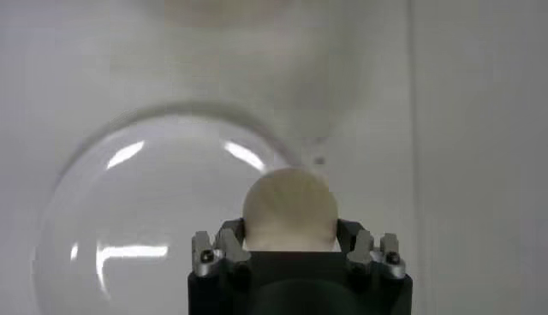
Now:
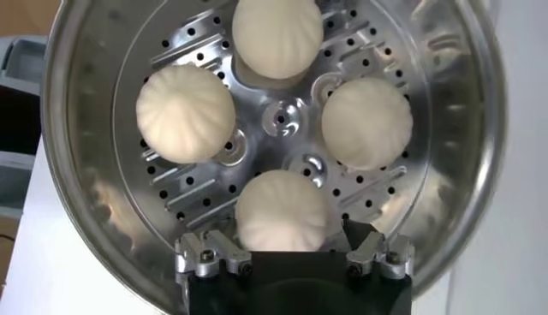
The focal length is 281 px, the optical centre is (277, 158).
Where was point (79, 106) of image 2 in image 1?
out of view
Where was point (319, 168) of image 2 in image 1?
out of view
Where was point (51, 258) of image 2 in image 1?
out of view
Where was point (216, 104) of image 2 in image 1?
out of view
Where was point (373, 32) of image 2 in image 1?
out of view
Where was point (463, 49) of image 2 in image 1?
out of view
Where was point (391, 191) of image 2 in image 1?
out of view
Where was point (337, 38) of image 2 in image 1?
out of view
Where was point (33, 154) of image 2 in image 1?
out of view
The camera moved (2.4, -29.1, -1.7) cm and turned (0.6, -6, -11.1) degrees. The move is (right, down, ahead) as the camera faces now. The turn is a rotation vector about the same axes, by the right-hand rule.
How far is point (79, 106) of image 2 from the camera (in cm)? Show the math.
Match in image 1: out of view, so can't triangulate
Depth ≈ 18.9 cm
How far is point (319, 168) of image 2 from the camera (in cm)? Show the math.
Match in image 1: out of view, so can't triangulate
Depth ≈ 24.9 cm
